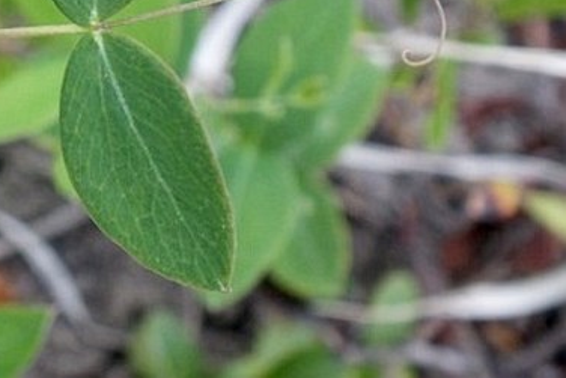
Can you tell how far the leaf midrib at x=140, y=137 is from the camera? Answer in a sentence.
The camera is separated from the leaf midrib at x=140, y=137 by 0.268 metres.
how far is the point at x=200, y=270 from the leaf midrib at x=140, y=137 in real life
Answer in a sentence.
Measured point to point, the leaf midrib at x=140, y=137 and the point at x=200, y=270 are 0.019 metres apart.
What distance separates the point at x=169, y=241 from the camera? Answer in a sentence.
The distance from the camera to the point at x=169, y=241 comes out to 0.261 metres.
The point at x=200, y=270: more than 0.1 metres from the lens or not?
yes
Camera-to-point at x=85, y=64 range? Answer in a sentence.
From where the picture was taken, the point at x=85, y=64 is about 0.278 metres away.
How far does the point at x=157, y=204 lie from the point of view of this shot? Answer in a sentence.
The point at x=157, y=204 sits 0.264 metres from the camera.
